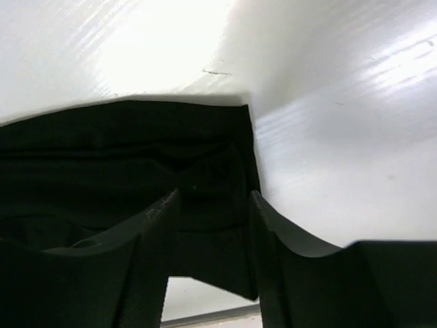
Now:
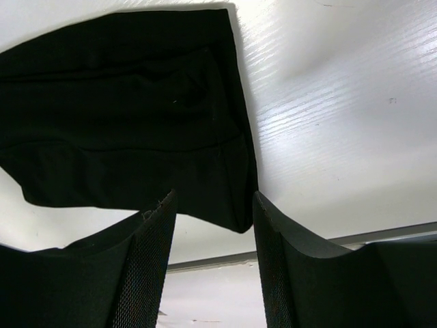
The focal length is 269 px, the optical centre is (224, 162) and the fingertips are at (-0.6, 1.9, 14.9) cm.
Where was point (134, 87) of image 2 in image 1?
[147, 169]
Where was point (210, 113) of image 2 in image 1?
[231, 199]
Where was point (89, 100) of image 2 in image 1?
[92, 178]
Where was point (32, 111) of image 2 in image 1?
[21, 187]
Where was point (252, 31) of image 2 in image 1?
[269, 123]
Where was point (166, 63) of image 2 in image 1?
[183, 149]
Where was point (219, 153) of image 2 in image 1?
[240, 234]
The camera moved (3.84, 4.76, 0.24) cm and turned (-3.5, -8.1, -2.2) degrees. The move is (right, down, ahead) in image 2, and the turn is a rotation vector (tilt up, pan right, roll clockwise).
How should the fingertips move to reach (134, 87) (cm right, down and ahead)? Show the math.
Match in image 1: (147, 169)
Lens distortion: small
With the camera's turn undone = (147, 169) rotated by (3.5, 8.1, 2.2) degrees = (187, 150)
Parallax in y = 150 - 87 = 63 px
Pixels from centre = 150 - 162 = -12 px
Depth = (focal length * move down - pixels from centre * move ahead) / parallax = (269 * 4.76 - (-12) * 0.24) / 63 = (1280.44 - (-2.88)) / 63 = 1283.32 / 63 = 20.4 cm
Right of the camera = (x - centre x) * depth / focal length = (134 - 224) * 20.4 / 269 = -6.8 cm
Down from the camera = (y - centre y) * depth / focal length = (87 - 162) * 20.4 / 269 = -5.7 cm
Offset = (right, down, depth) - fingertips = (-6.8, -5.7, 20.4) - (-0.6, 1.9, 14.9) = (-6.2, -7.6, 5.5) cm
Is that point where the fingertips would close? no
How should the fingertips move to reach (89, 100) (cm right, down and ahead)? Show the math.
Match in image 1: (92, 178)
Lens distortion: small
With the camera's turn undone = (92, 178) rotated by (3.5, 8.1, 2.2) degrees = (136, 157)
Parallax in y = 157 - 100 = 57 px
Pixels from centre = 157 - 162 = -5 px
Depth = (focal length * move down - pixels from centre * move ahead) / parallax = (269 * 4.76 - (-5) * 0.24) / 57 = (1280.44 - (-1.2)) / 57 = 1281.64 / 57 = 22.5 cm
Right of the camera: about -11.5 cm
Down from the camera: about -5.2 cm
Offset = (right, down, depth) - fingertips = (-11.5, -5.2, 22.5) - (-0.6, 1.9, 14.9) = (-10.9, -7.1, 7.6) cm
Is that point where the fingertips would close? no
